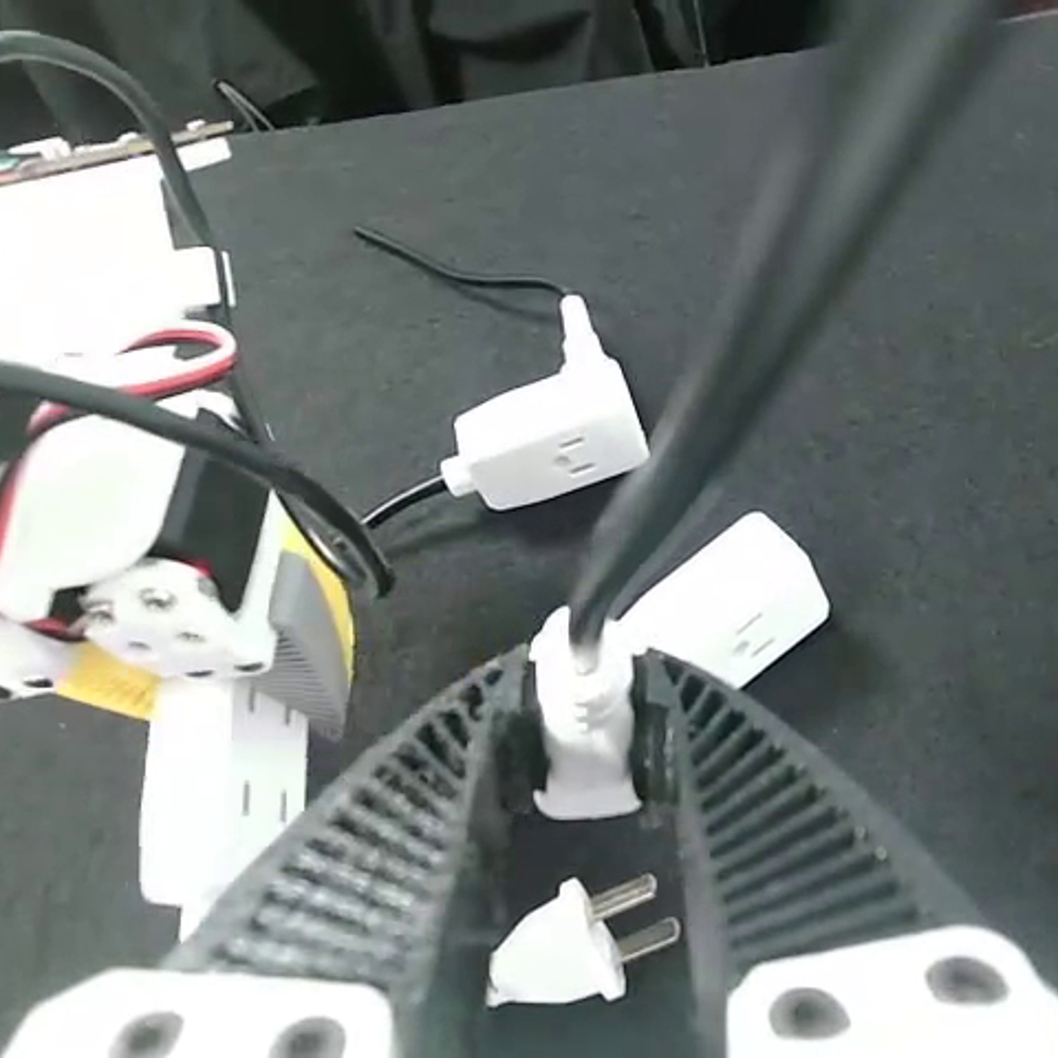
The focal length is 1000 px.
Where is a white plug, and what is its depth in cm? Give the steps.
Location: (556, 435)
Endpoints: (455, 433), (621, 375)
Size in pixels = √((621 - 455)² + (433 - 375)²) = 176 px
Physical size ≈ 4.8 cm
Depth = focal length × physical size / size in pixels = 1000 × 4.8 / 176 = 27.3 cm
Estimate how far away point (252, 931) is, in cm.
8.4
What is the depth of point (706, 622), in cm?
22.3
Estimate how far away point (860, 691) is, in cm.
22.4
